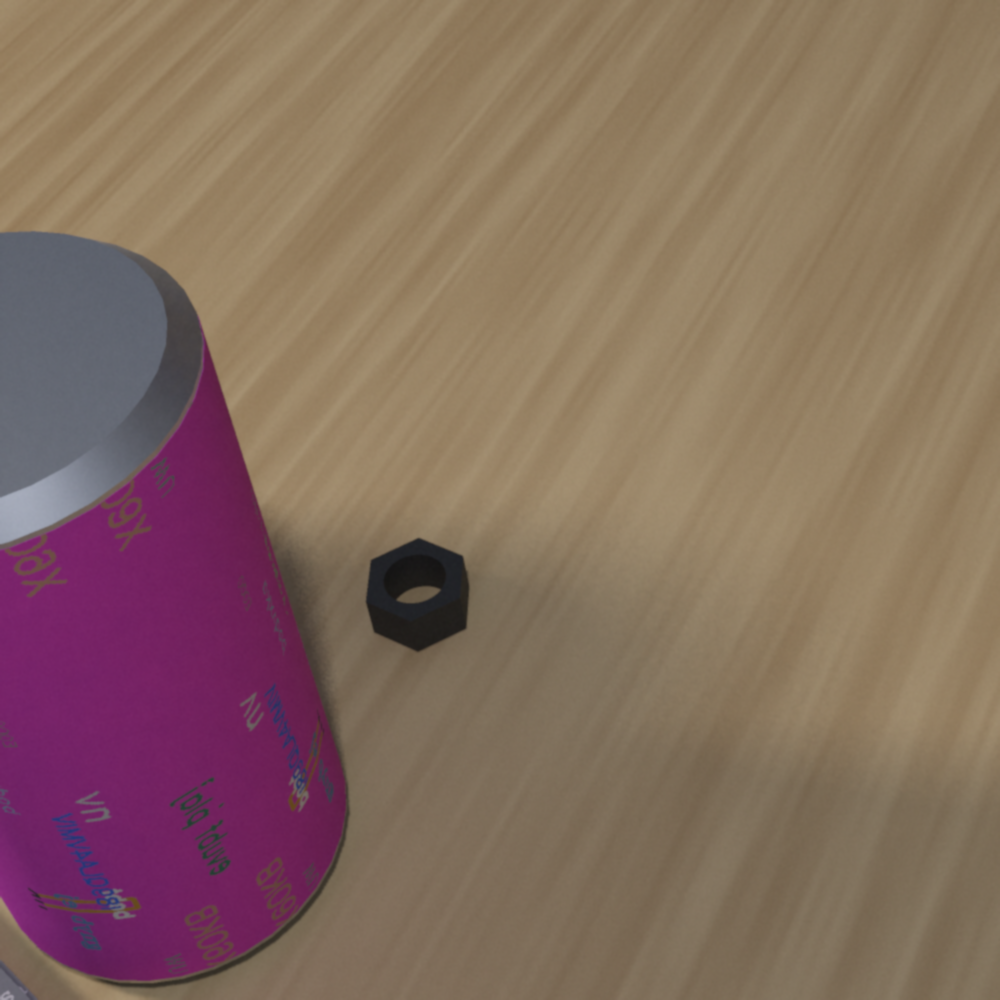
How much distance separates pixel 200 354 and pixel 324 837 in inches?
4.18

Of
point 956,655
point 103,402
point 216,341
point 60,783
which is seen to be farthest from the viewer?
point 216,341

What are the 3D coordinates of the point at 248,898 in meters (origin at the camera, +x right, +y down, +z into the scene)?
(-0.043, 0.068, 0.304)

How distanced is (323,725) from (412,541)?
0.200ft

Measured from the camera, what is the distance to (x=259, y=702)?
282mm

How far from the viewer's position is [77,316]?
0.25m

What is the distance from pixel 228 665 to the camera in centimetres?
27.0

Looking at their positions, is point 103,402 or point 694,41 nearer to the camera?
point 103,402

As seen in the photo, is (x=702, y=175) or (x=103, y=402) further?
(x=702, y=175)

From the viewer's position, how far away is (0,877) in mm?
297

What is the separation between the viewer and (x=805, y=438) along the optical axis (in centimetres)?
38.8

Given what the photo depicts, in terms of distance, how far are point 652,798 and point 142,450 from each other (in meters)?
0.14

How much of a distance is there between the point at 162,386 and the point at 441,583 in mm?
135

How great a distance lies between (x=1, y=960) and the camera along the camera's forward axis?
323 mm

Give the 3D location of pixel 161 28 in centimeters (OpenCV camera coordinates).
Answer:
(-10.2, -14.2, 53.4)

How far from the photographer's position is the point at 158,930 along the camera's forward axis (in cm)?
29.9

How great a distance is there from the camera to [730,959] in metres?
0.31

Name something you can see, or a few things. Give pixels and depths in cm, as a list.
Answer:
- nut [414,573]: 36.8 cm
